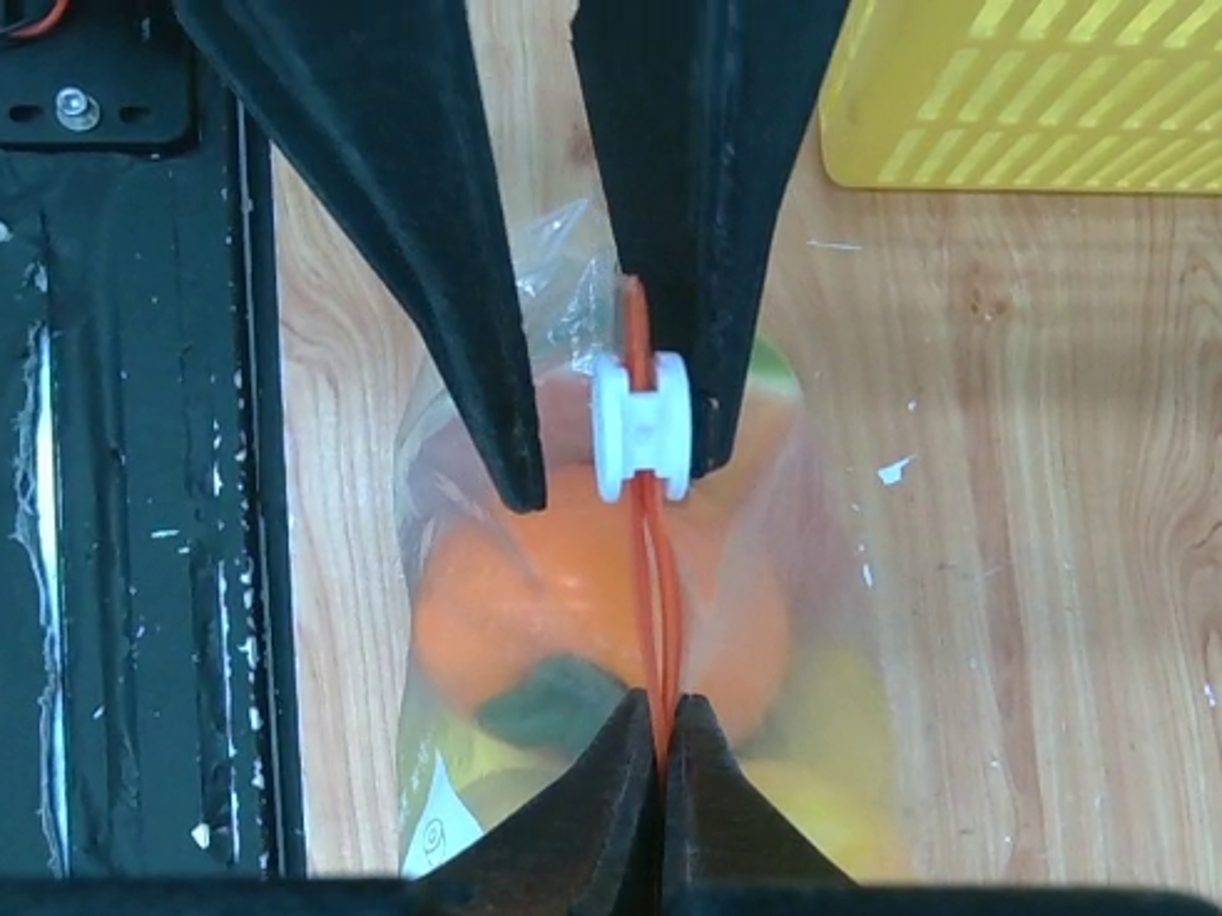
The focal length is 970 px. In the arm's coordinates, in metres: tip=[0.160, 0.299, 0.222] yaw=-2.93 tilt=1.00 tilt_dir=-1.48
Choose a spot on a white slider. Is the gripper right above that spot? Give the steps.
White slider: at (638, 421)
Spot straight below the gripper: (586, 710)
Gap right in the picture ~ -0.010 m, after correcting for the viewing angle (in raw pixels, the point is right of the landing spot)
Gap up in the picture ~ 0.033 m
Picture right, in the arm's axes = (cos(yaw), sin(yaw)) = (cos(-2.93), sin(-2.93)) = (-0.978, -0.210)
Picture up, in the arm's axes = (-sin(yaw), cos(yaw)) = (0.210, -0.978)
Move = gap right * picture right + gap up * picture up = -0.010 * (-0.978, -0.210) + 0.033 * (0.210, -0.978) = (0.017, -0.030) m
Target = tip + move = (0.160, 0.299) + (0.017, -0.030) = (0.177, 0.269) m
Length of the move = sqrt(0.017**2 + (-0.030)**2) = 0.034 m
Lined up (within 0.02 m)? 0.034 >= 0.02, so no
